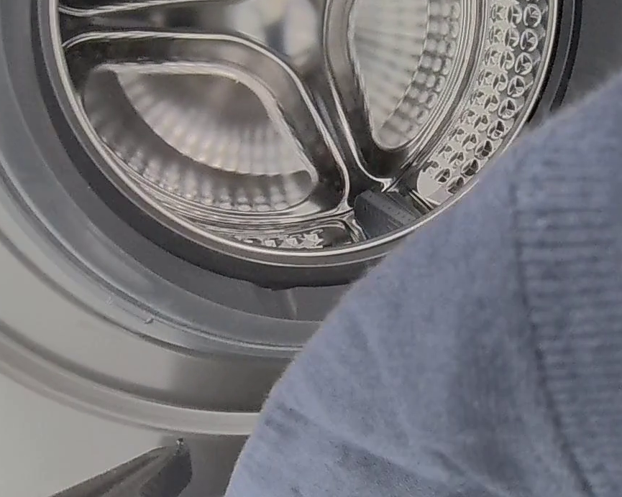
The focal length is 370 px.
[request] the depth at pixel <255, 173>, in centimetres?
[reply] Depth: 44.3 centimetres.
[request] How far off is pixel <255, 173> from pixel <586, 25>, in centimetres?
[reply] Best guess: 36.0 centimetres.
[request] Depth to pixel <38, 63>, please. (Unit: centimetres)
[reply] Roughly 13.4 centimetres from the viewpoint.
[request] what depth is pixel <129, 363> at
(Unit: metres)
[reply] 0.171 metres from the camera.
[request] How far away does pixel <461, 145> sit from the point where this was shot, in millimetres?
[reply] About 426 millimetres.
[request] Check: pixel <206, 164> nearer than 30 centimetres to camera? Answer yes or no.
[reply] no
